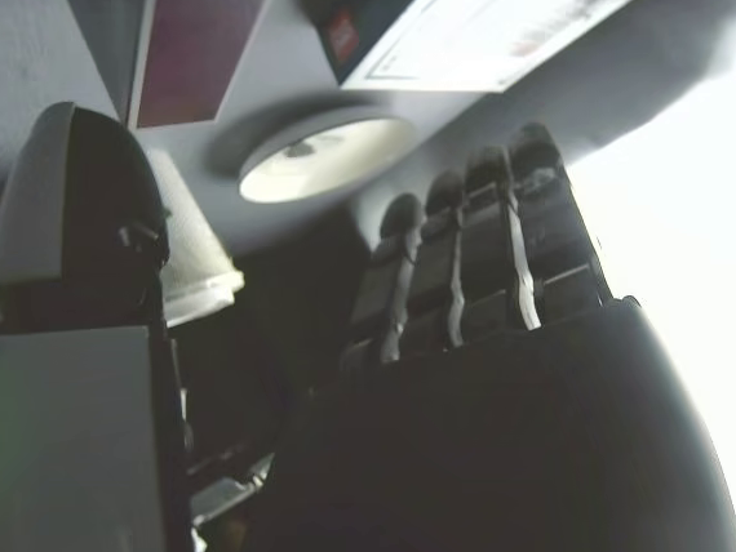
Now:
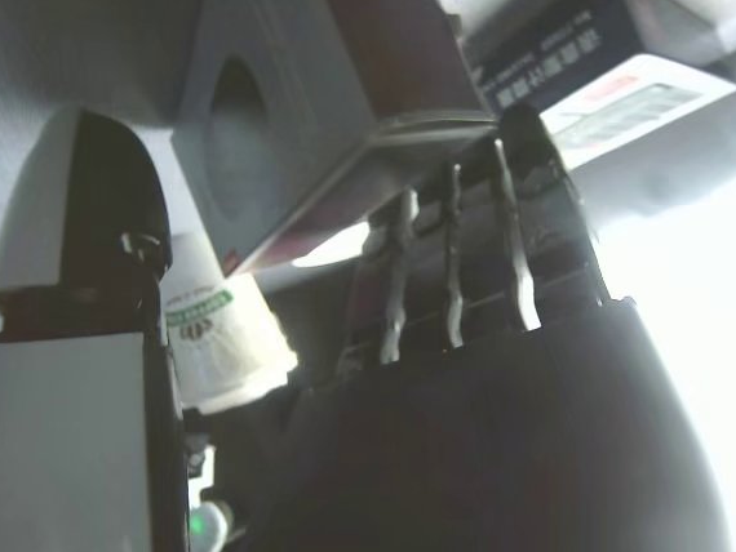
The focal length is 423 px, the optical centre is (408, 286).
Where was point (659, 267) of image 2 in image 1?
[615, 196]
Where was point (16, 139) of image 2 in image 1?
out of view
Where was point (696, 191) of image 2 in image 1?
[647, 114]
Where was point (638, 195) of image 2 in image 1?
[592, 123]
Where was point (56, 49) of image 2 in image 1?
out of view
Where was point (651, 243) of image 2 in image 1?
[607, 172]
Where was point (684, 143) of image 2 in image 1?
[633, 64]
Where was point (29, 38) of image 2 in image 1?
out of view
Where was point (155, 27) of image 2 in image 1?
out of view
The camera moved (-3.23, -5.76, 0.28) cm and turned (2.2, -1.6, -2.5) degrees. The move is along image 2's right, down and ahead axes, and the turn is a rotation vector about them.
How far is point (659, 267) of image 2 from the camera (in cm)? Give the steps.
In image 1: (615, 196)
Lens distortion: small
With the camera's turn undone = (615, 196) rotated by (-2.2, 1.6, 2.5) degrees = (632, 221)
Shift in y = 221 - 267 = -46 px
Pixels from centre = 221 - 286 = -65 px
Depth = (focal length * move down - pixels from centre * move ahead) / shift = (423 * (-5.76) - (-65) * 0.28) / (-46) = (-2436.48 - (-18.2)) / (-46) = -2418.28 / (-46) = 52.6 cm
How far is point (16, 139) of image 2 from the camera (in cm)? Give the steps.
In image 1: out of view, so can't triangulate
Depth: about 14.3 cm
